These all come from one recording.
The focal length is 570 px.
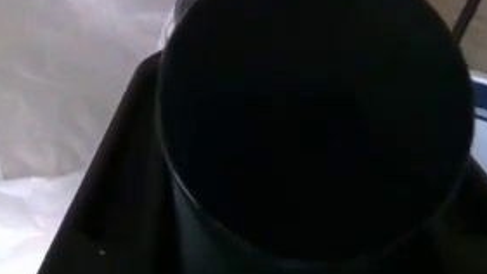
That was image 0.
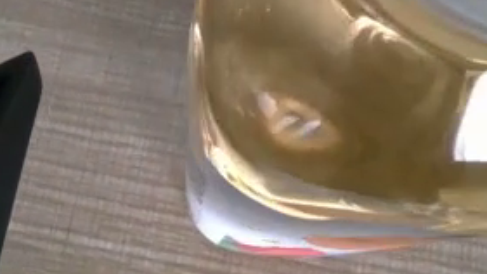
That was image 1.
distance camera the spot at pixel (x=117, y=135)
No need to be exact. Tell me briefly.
21 cm from the camera.
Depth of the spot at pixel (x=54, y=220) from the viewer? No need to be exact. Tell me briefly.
Approximately 20 cm.
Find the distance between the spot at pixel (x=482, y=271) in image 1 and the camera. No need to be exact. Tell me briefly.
Approximately 21 cm.
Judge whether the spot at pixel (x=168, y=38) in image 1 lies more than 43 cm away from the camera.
no
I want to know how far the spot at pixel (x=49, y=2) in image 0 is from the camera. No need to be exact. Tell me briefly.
About 32 cm.
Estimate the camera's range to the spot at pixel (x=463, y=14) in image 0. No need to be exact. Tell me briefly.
25 cm from the camera.
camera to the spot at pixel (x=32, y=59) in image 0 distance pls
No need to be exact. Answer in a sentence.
The camera is 32 cm from the spot at pixel (x=32, y=59) in image 0.
